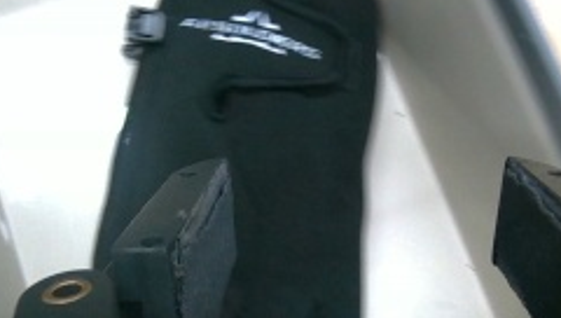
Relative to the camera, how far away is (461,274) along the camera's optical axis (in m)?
0.213

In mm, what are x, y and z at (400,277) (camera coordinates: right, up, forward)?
(52, -51, 210)

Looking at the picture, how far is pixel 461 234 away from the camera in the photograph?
218mm

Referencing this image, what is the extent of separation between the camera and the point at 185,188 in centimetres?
9.5

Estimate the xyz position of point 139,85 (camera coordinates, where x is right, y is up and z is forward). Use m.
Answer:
(-0.056, 0.029, 0.215)

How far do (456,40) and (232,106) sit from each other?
0.092 meters

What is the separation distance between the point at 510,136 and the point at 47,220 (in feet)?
0.575

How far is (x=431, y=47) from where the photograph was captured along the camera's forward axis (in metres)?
0.210

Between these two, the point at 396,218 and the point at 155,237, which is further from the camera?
the point at 396,218

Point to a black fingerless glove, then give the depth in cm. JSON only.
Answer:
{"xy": [269, 160], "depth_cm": 20.9}

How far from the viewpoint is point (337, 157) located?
214 mm

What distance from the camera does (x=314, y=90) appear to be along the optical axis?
219mm

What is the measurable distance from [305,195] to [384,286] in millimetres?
52

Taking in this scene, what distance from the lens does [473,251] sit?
21.5cm

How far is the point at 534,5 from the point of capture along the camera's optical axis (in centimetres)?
26.5

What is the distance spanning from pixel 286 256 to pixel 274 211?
0.018 metres

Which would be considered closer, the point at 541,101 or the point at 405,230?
the point at 541,101

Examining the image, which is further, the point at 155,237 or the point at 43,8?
the point at 43,8
